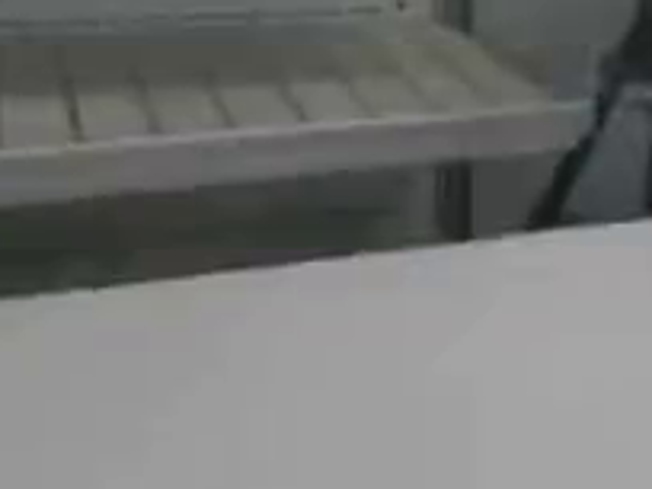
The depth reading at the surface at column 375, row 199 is 1254 mm.
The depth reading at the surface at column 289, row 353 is 414 mm.
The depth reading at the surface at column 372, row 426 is 367 mm.
